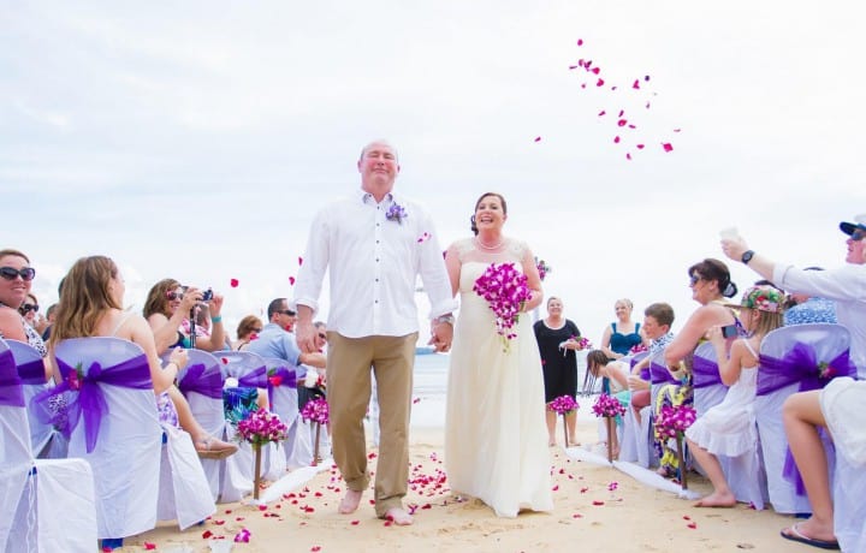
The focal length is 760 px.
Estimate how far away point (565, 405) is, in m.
8.539
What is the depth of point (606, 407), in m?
7.031
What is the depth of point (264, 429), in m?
5.223
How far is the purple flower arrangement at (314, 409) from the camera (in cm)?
742.6
